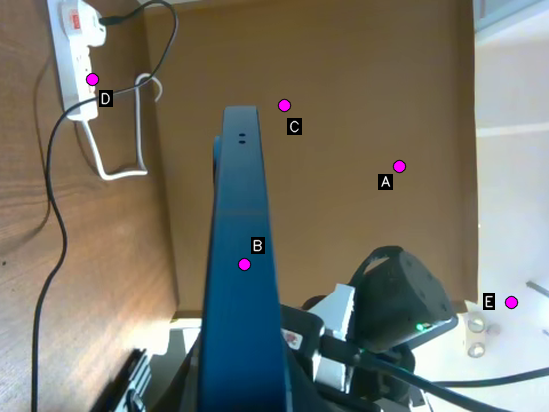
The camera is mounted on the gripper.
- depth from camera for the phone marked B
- 8.8 centimeters
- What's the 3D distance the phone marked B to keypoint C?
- 87.0 centimeters
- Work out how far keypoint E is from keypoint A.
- 233.9 centimeters
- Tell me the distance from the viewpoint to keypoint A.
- 94.1 centimeters
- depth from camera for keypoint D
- 53.7 centimeters
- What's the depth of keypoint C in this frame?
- 91.6 centimeters
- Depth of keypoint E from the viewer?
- 270.0 centimeters
